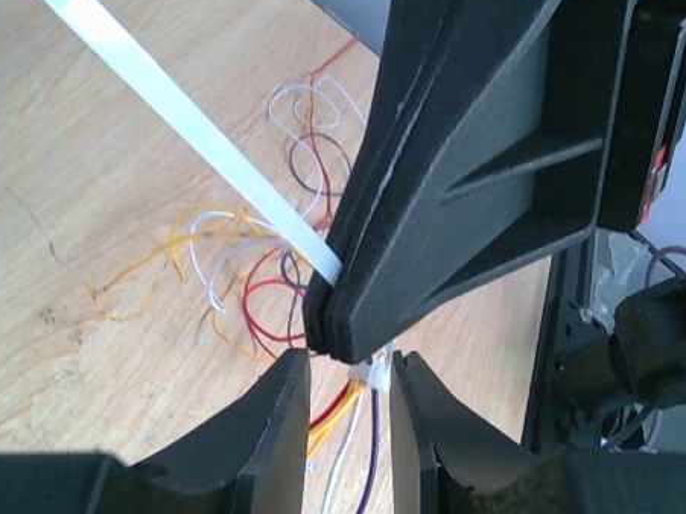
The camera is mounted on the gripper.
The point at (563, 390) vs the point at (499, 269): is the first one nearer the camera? No.
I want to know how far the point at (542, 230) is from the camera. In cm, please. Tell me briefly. Roughly 14.5 centimetres from the viewpoint.
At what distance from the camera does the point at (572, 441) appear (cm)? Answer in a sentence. I'd say 50.1 centimetres.
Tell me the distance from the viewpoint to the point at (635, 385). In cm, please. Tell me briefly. 47.1 centimetres from the camera.
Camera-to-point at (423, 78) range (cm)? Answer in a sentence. It's roughly 11.8 centimetres from the lens.
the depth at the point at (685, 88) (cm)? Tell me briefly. 13.9 centimetres or so.
